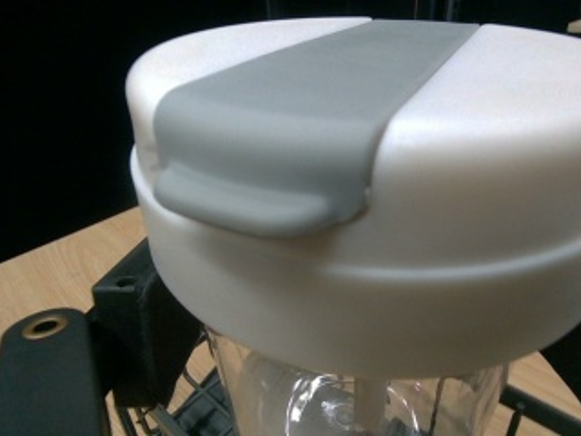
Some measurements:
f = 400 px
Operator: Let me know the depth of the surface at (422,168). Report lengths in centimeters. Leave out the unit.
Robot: 3.9
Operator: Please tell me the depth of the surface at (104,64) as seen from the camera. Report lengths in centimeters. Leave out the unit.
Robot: 79.8
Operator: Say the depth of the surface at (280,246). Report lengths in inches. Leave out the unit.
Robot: 1.8
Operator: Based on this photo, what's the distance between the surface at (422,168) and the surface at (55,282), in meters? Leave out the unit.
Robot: 0.427
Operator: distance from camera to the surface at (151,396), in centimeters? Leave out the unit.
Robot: 7.3
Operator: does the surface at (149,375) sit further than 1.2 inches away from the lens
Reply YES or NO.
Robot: YES.
